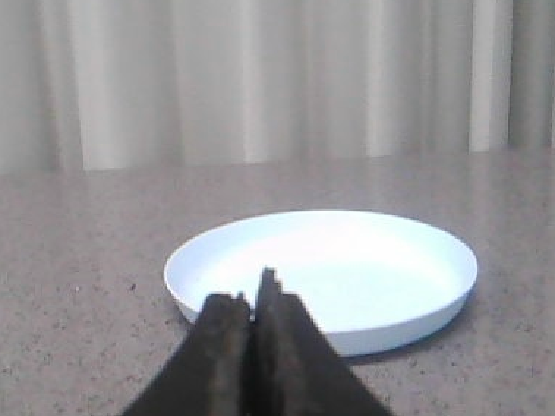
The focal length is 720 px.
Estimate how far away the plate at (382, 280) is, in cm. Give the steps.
True span ≈ 17.4 cm
Edge pixels: (166, 283), (473, 283)
Apparent span = 473 − 166 = 307 px
Distance from the camera = focal length × true span ÷ apparent span = 720 × 17.4 ÷ 307 = 40.8 cm
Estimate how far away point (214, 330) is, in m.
0.105
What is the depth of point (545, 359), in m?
0.348
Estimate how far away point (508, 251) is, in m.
0.488
